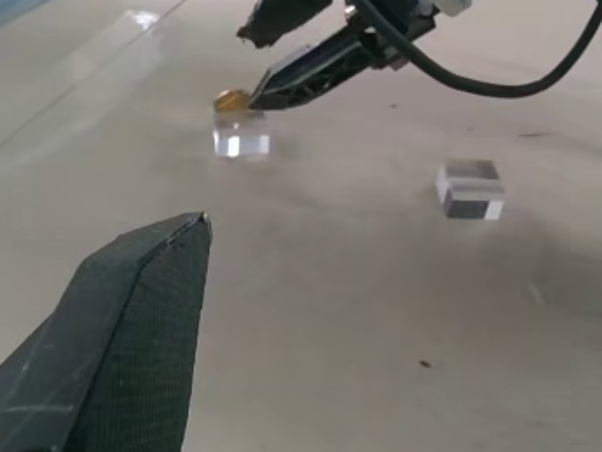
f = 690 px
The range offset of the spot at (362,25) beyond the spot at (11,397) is 24.4 centimeters.
